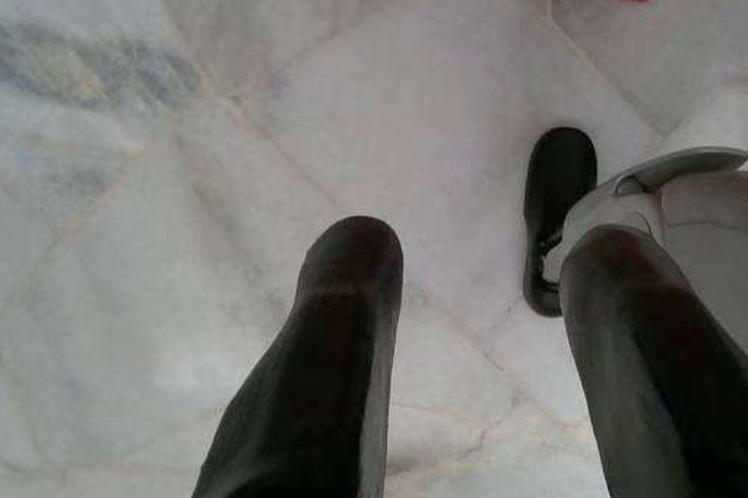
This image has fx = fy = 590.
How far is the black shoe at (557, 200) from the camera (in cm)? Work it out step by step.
Actual span ≈ 19.7 cm
Endpoints: (539, 313), (570, 129)
Span in the image = sqrt((570 - 539)^2 + (313 - 129)^2) = 187 px
Distance = focal length * actual span / span in the image = 590 * 19.7 / 187 = 62.2 cm
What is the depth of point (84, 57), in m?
0.653
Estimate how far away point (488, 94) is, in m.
0.624
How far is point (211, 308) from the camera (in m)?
0.687
